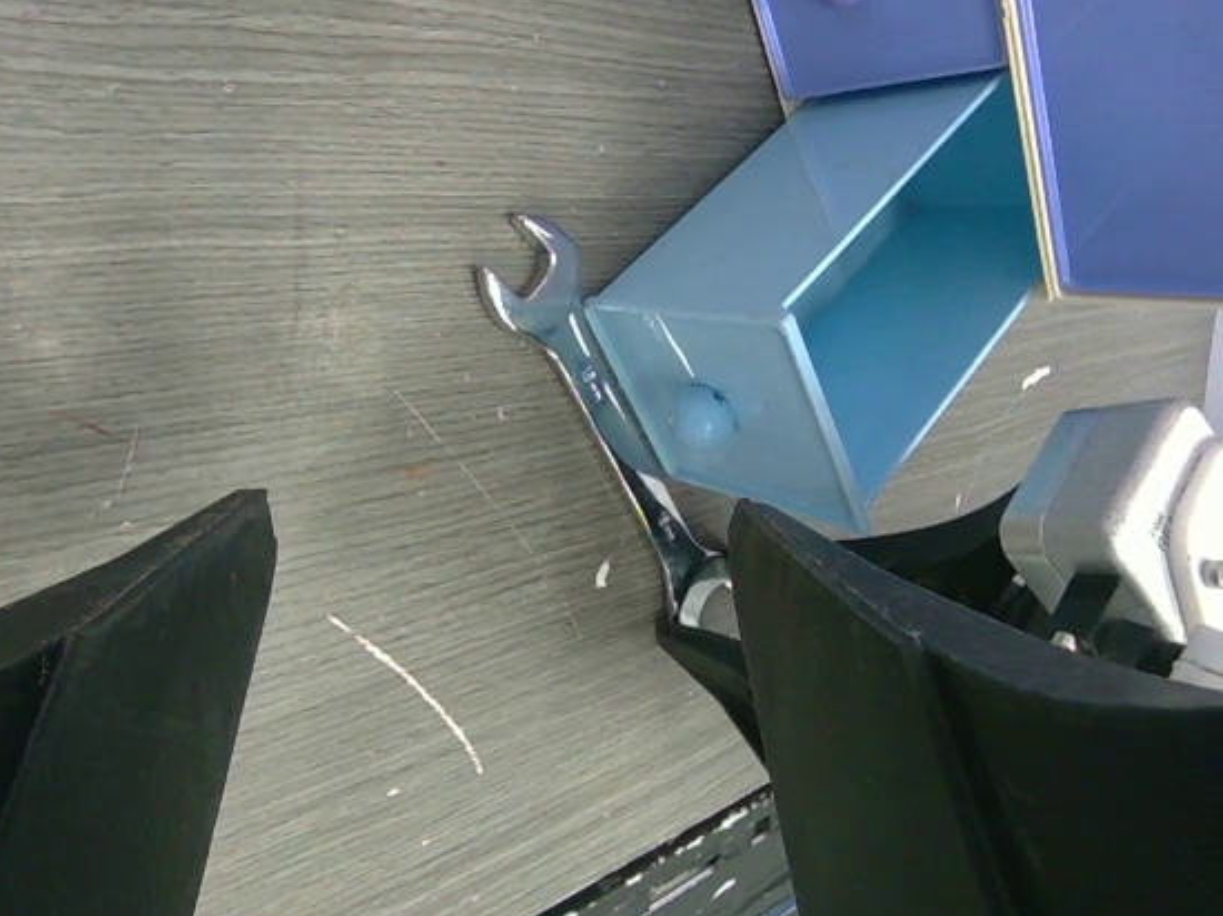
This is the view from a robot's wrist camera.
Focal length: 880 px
Prompt: Is the gripper opening of 4 centimetres too narrow to fit around the blue knob seen at (701, 419)? Return a boolean.
Response: False

Prompt: What is the camera-frame offset (left/right, up/down, forward/back) of the blue knob seen at (701, 419) relative to the silver spanner seen at (543, 314)? (Unit: cm)
Response: Right 4.4 centimetres; down 3.1 centimetres; back 1.1 centimetres.

